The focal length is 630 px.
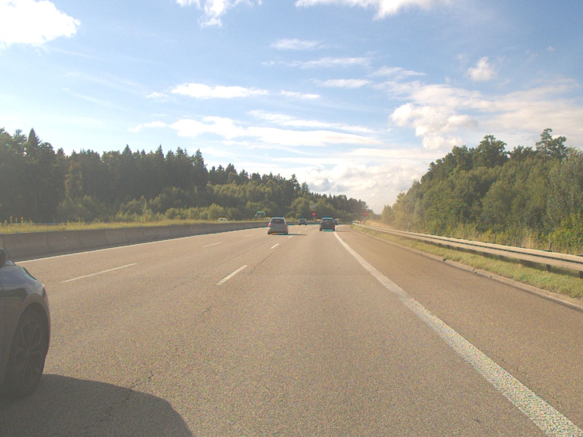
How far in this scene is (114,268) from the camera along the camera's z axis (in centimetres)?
1861

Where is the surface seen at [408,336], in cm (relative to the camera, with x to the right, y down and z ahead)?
(155, 149, 830)

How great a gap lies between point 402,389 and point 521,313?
5432 mm

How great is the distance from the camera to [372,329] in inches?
340

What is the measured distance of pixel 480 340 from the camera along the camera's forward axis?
805cm

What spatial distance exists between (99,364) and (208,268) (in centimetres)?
1245

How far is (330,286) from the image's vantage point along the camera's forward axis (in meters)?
14.2

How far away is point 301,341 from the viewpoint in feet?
25.7

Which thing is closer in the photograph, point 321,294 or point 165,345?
point 165,345

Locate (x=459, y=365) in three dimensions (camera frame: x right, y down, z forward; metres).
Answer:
(1.78, 1.49, 6.61)

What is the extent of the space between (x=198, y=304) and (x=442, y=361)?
5323mm

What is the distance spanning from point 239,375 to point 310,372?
2.31 feet

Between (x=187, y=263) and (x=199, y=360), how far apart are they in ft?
46.7

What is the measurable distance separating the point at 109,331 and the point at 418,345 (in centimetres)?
410

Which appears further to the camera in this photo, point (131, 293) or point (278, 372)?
point (131, 293)

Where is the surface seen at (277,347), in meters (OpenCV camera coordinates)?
(-0.16, 1.45, 7.40)

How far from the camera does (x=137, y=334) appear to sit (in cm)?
817

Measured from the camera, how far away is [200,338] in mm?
7946

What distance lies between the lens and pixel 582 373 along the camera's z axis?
6.30 m

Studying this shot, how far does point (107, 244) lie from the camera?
32.4 metres

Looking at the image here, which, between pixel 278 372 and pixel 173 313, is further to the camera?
pixel 173 313

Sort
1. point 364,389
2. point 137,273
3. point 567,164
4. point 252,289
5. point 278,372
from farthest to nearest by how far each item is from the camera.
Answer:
point 567,164 → point 137,273 → point 252,289 → point 278,372 → point 364,389

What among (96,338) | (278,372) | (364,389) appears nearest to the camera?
(364,389)
